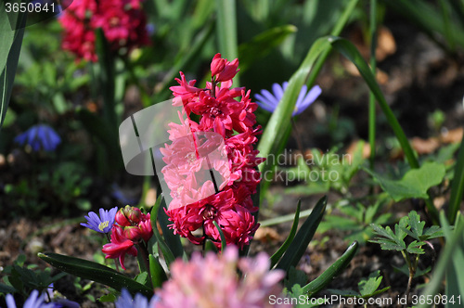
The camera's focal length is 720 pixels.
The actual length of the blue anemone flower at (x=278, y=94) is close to 0.050 meters.
